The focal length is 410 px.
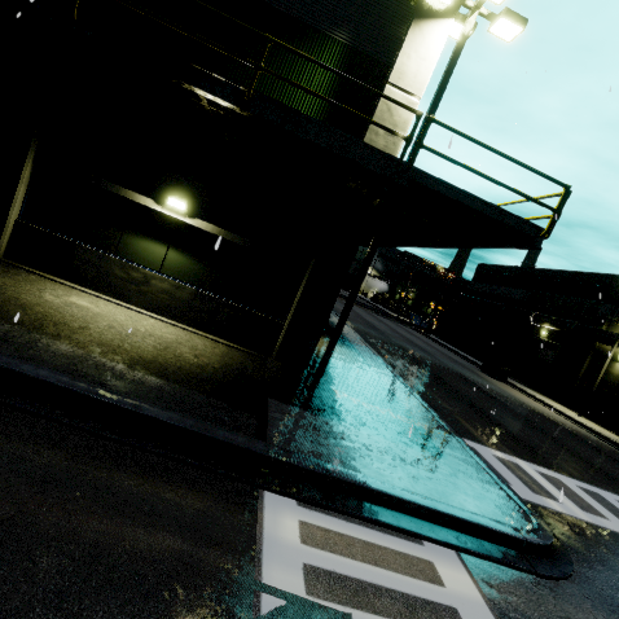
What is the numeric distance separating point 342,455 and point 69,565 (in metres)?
4.23

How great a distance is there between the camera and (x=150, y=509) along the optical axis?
13.9 ft

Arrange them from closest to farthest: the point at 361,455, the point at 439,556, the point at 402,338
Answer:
1. the point at 439,556
2. the point at 361,455
3. the point at 402,338

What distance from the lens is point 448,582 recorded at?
503 centimetres

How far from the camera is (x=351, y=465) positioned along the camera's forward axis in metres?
6.48

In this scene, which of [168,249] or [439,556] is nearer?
[439,556]

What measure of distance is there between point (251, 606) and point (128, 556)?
1.16 metres

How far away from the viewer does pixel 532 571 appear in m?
5.96

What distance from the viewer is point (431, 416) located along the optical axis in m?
11.7

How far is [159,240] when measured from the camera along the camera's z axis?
1058 centimetres

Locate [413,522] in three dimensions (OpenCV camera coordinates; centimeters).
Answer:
(151, 308, 594)

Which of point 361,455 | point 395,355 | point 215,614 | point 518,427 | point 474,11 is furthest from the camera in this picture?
point 395,355

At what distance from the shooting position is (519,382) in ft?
121

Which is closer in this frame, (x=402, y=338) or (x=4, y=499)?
(x=4, y=499)

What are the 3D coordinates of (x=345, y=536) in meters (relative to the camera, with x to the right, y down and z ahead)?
(0.44, 2.81, 5.09)

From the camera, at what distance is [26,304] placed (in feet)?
26.2

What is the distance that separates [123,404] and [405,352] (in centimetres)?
2254

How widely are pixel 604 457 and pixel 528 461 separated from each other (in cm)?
900

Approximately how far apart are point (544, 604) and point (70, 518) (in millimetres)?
5853

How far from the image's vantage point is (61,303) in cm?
885

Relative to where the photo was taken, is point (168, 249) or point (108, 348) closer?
point (108, 348)

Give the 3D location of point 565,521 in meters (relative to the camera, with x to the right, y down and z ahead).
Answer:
(5.40, 4.47, 8.63)

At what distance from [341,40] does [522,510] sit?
433 inches
